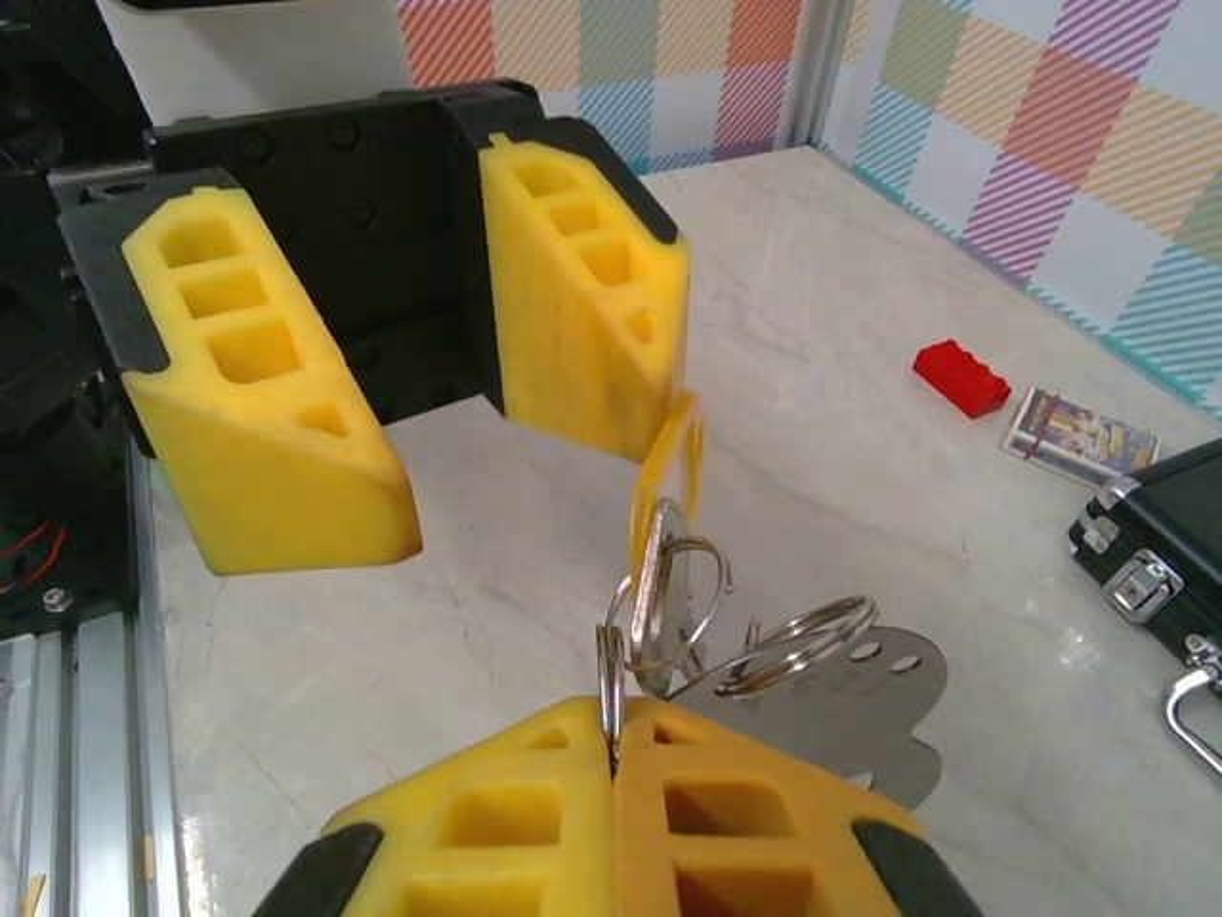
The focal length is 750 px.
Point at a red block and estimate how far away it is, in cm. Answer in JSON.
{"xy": [963, 373], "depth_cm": 54.9}
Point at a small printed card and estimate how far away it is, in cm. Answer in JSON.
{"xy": [1079, 432], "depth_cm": 50.7}
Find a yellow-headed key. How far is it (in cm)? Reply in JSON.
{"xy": [669, 449], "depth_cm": 10.9}
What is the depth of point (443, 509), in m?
0.468
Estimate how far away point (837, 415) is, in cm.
54.1
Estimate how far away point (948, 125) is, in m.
0.729
